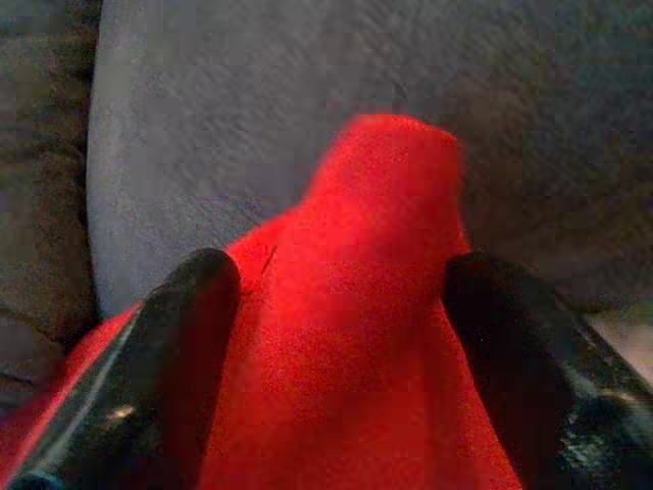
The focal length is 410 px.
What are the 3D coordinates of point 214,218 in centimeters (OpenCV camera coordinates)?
(-4.3, -0.8, 15.8)

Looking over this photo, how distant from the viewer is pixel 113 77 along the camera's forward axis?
21.5 centimetres

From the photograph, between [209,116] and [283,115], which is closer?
[283,115]

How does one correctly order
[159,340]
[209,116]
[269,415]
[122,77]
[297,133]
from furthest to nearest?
[122,77]
[209,116]
[297,133]
[269,415]
[159,340]

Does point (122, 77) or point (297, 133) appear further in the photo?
point (122, 77)

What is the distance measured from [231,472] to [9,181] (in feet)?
0.81

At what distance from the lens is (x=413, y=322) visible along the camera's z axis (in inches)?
3.71

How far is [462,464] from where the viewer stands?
0.315 ft

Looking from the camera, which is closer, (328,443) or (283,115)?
(328,443)

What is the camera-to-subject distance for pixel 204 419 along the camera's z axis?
0.07m

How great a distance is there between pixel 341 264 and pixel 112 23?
223mm

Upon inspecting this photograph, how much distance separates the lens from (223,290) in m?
0.09

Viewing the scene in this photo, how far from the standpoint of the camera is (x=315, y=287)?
9.0 centimetres

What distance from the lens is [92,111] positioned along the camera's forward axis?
10.11 inches

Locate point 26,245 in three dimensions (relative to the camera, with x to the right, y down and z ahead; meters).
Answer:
(-0.173, 0.003, 0.234)

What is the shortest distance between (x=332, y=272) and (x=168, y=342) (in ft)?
0.12

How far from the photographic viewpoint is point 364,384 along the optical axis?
0.09 meters

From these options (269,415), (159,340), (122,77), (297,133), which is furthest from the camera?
(122,77)

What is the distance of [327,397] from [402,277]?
3.1 cm

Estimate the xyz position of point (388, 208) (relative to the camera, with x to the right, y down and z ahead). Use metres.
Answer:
(0.013, -0.007, 0.086)

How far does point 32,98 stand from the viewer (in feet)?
0.88

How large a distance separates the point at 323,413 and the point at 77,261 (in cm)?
22.1

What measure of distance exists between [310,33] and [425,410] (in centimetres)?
10.1
